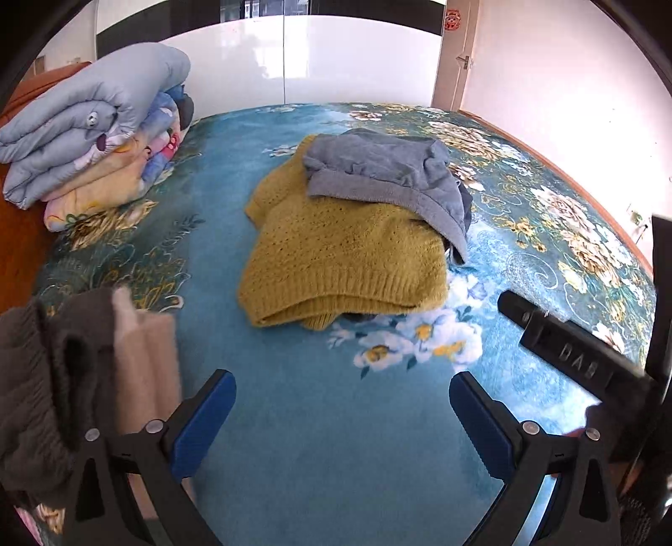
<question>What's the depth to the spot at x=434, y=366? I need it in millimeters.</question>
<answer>256 mm.</answer>
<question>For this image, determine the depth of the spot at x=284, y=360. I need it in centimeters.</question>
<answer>26.3 cm.</answer>
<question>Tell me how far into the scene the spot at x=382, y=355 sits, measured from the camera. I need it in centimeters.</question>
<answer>26.6 cm.</answer>
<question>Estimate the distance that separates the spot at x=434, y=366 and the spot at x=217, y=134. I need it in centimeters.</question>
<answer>100.2 cm.</answer>
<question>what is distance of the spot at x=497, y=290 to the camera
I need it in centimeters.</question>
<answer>31.3 cm.</answer>
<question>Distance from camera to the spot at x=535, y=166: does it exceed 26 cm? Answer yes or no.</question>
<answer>Yes.</answer>
